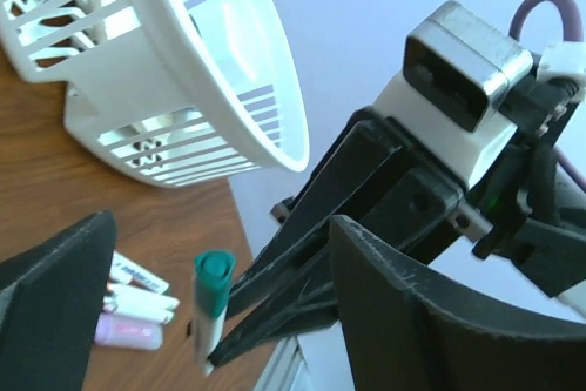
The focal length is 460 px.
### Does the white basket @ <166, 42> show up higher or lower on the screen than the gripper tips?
Higher.

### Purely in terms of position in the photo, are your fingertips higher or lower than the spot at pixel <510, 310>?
Higher.

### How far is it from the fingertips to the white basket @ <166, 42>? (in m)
0.194 m.

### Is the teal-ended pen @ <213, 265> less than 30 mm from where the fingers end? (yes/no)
Yes.

